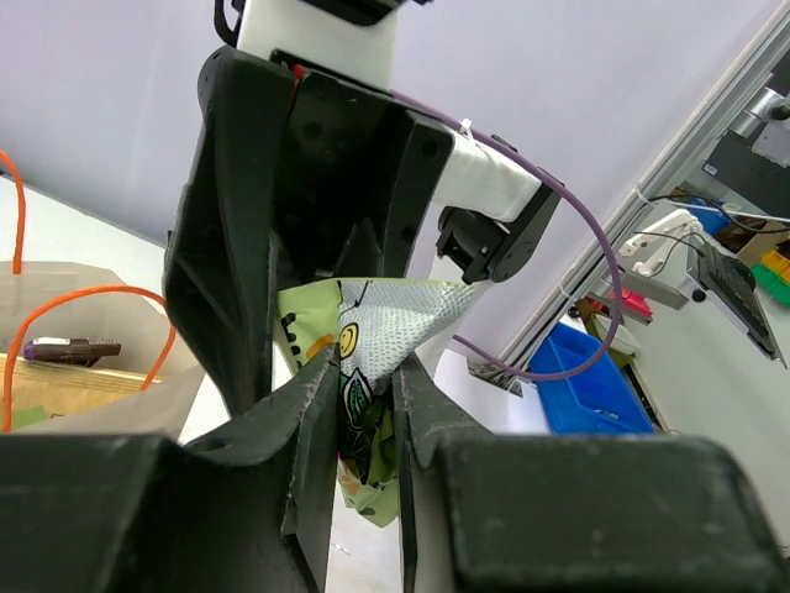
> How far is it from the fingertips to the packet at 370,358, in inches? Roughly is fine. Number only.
1
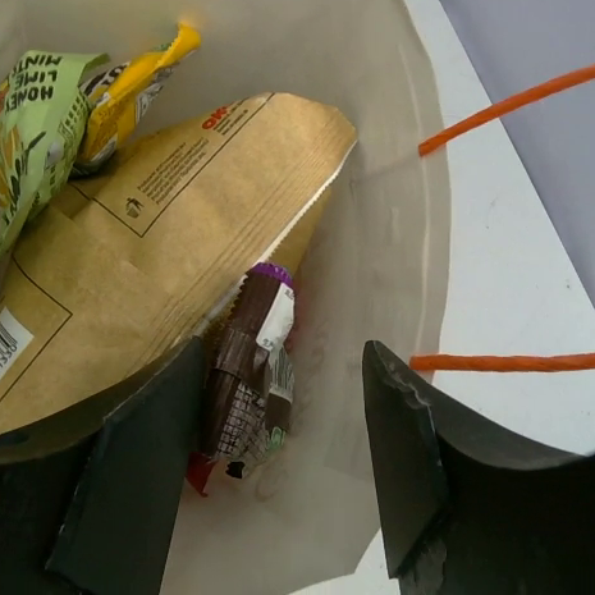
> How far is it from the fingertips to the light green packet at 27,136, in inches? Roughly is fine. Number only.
4
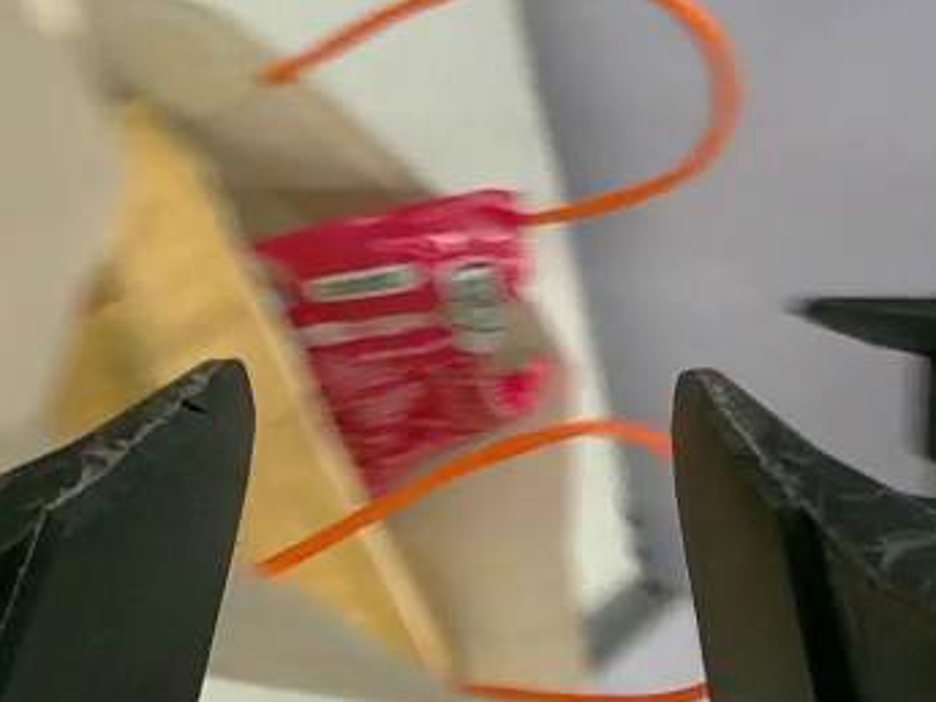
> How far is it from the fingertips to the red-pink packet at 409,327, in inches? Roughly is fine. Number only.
6
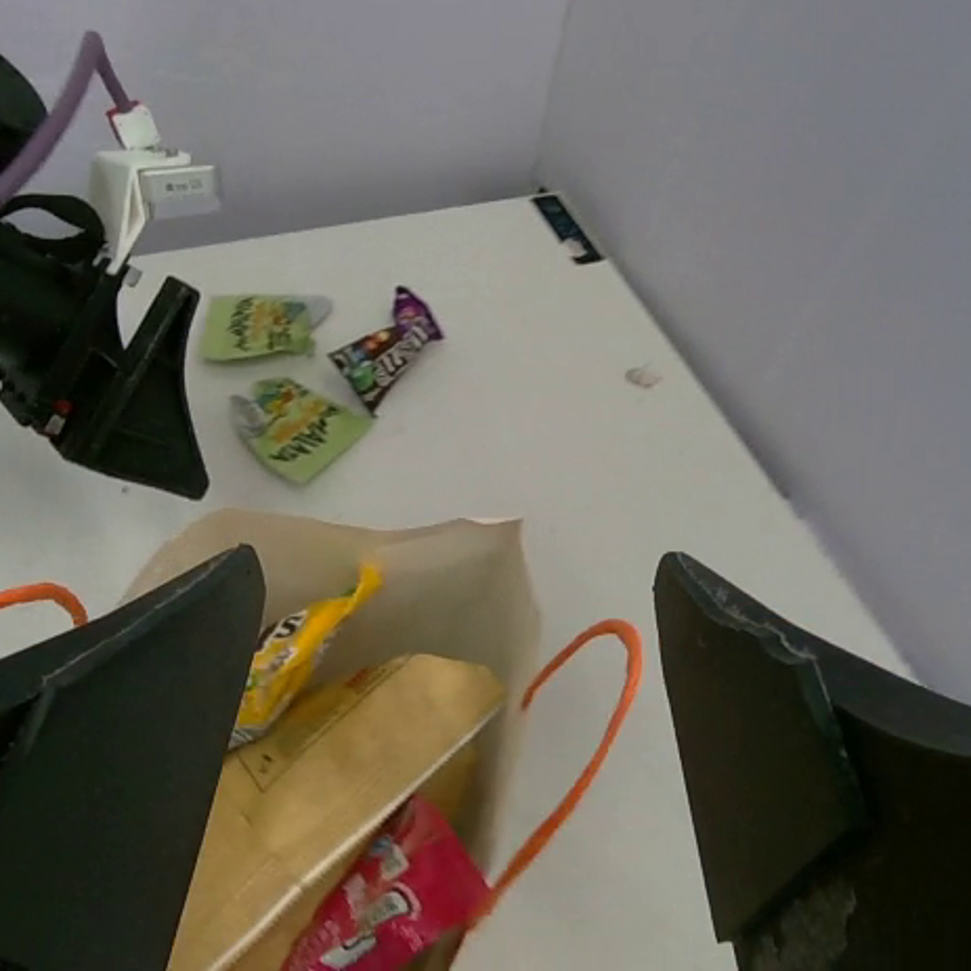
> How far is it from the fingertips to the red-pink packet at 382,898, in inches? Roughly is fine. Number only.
6
